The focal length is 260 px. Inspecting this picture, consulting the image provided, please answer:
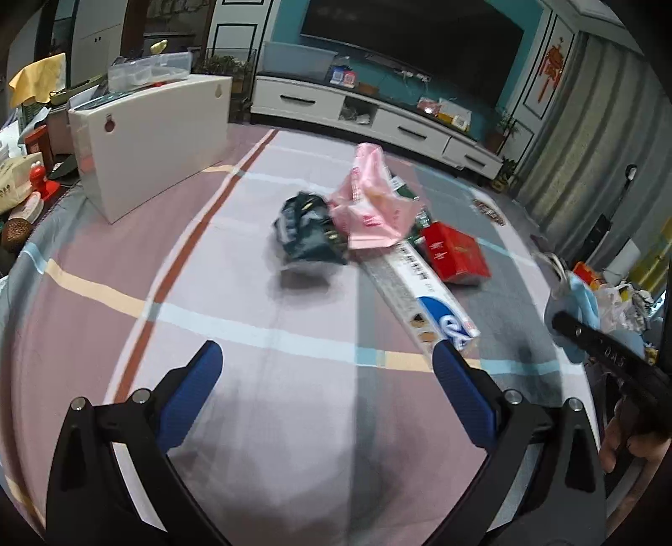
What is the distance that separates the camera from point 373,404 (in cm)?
15.4

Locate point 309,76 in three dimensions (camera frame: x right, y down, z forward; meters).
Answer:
(-0.117, -1.320, 1.389)

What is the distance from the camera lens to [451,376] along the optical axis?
87 millimetres

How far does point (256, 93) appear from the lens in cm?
138.0

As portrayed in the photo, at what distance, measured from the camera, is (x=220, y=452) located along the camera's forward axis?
110mm

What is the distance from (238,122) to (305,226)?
5.464 ft

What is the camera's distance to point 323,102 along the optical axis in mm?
1462

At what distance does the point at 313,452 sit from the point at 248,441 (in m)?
0.038

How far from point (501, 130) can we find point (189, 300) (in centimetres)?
261.0

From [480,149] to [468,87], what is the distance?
56.0 centimetres

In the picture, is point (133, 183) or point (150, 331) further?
point (133, 183)

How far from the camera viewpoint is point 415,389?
0.167m

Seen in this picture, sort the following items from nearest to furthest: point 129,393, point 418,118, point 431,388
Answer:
point 129,393
point 431,388
point 418,118

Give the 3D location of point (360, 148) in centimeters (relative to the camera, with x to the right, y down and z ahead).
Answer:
(3.5, -12.4, 24.1)

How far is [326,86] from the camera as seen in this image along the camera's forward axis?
4.509 feet

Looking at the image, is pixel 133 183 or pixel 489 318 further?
pixel 489 318

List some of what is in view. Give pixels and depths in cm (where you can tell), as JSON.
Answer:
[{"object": "white TV cabinet", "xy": [378, 113], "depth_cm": 151.9}, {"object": "crumpled dark green wrapper", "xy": [308, 229], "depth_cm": 17.4}, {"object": "mask", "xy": [584, 294]}, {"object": "white rectangular box", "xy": [150, 134], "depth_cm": 18.3}, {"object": "red box", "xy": [455, 252], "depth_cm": 22.5}, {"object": "pink plastic bag", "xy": [369, 201], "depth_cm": 22.9}]

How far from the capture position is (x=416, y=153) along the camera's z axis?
1752 millimetres
